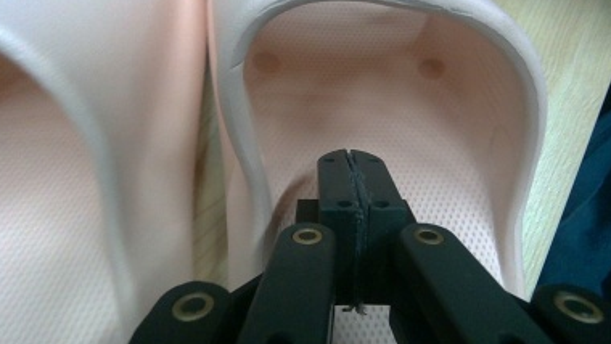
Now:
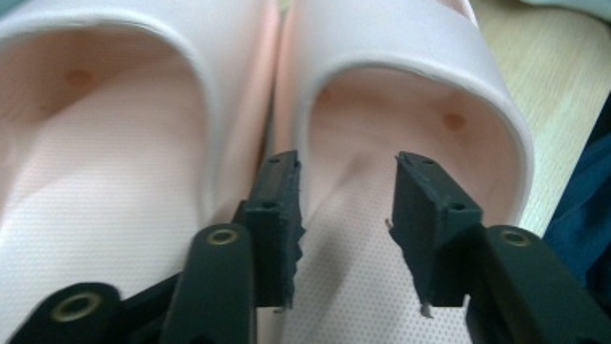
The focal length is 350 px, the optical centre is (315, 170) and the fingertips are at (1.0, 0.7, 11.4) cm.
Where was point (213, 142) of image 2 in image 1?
[101, 173]
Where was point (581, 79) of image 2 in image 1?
[583, 48]
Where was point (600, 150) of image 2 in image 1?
[609, 127]
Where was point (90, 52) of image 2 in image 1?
out of view
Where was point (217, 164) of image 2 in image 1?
[121, 199]
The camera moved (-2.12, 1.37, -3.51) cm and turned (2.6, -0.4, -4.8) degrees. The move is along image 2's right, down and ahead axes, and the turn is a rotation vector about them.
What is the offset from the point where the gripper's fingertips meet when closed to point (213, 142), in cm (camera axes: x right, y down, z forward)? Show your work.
Same point in image 1: (101, 173)
Lens distortion: small
Corrected for the turn = (101, 173) rotated by (-2.6, 0.4, 4.8) degrees = (104, 171)
Parallax in x = 104 - 213 = -109 px
Pixels from centre = 104 - 315 = -211 px
Depth = (focal length · move right - pixels from centre · move ahead) / parallax = (350 · (-2.12) - (-211) · (-3.51)) / (-109) = (-742 - 740.61) / (-109) = -1482.61 / (-109) = 13.6 cm
Right of the camera = (x - centre x) · depth / focal length = (213 - 315) · 13.6 / 350 = -4.0 cm
Down from the camera = (y - centre y) · depth / focal length = (142 - 170) · 13.6 / 350 = -1.1 cm
Offset = (right, down, depth) - fingertips = (-4.0, -1.1, 13.6) - (1.0, 0.7, 11.4) = (-5.0, -1.8, 2.2) cm
Is that point where the fingertips would close? no
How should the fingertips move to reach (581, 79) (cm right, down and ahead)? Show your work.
Same point in image 1: (583, 48)
Lens distortion: small
Corrected for the turn = (583, 48) rotated by (-2.6, 0.4, 4.8) degrees = (592, 88)
Parallax in x = 592 - 581 = 11 px
Pixels from centre = 592 - 315 = 277 px
Depth = (focal length · move right - pixels from centre · move ahead) / parallax = (350 · (-2.12) - 277 · (-3.51)) / 11 = (-742 - (-972.27)) / 11 = 230.27 / 11 = 20.9 cm
Right of the camera ≈ 16.1 cm
Down from the camera ≈ -5.5 cm
Offset = (right, down, depth) - fingertips = (16.1, -5.5, 20.9) - (1.0, 0.7, 11.4) = (15.1, -6.2, 9.5) cm
Is that point where the fingertips would close? no
